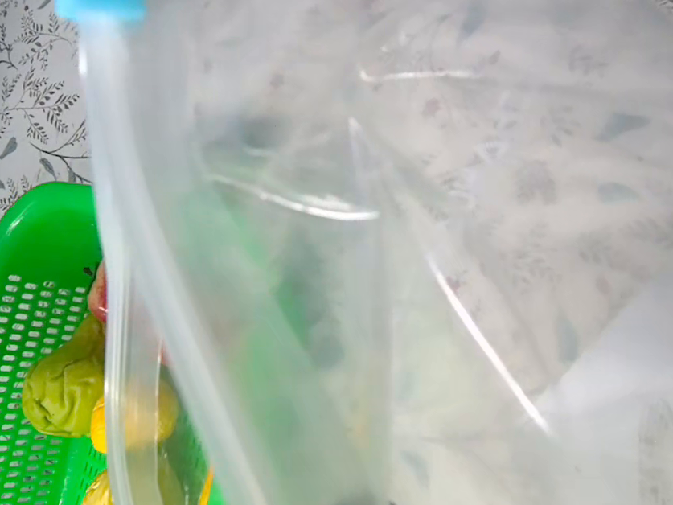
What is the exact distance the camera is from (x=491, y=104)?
0.325m

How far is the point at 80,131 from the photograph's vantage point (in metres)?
0.549

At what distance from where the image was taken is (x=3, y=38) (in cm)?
66.3

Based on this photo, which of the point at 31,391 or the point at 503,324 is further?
the point at 31,391

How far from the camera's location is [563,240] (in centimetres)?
29.4

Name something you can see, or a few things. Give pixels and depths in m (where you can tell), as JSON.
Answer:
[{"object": "zipper", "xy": [115, 223]}, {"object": "zip-top bag", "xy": [666, 255], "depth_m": 0.270}]

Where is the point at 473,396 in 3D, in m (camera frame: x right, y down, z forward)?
(0.077, 0.075, 0.302)

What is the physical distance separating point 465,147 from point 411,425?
0.519 feet

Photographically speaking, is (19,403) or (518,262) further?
(19,403)

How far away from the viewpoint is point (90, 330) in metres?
0.433

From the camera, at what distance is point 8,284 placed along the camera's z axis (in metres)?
0.414

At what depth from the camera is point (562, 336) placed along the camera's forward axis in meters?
0.287

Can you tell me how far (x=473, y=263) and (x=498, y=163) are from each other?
5.8 cm

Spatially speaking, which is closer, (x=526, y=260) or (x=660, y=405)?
(x=660, y=405)

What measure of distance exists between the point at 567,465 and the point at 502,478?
35 millimetres

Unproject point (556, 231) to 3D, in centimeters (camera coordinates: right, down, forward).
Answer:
(12.4, -1.1, 29.7)

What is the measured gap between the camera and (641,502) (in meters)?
0.259

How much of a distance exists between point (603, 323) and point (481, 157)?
11.2 centimetres
